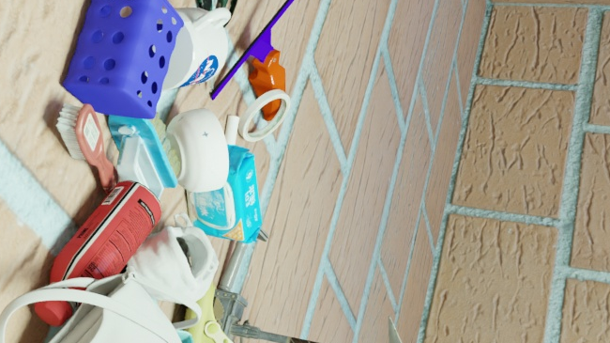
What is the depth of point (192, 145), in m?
1.03
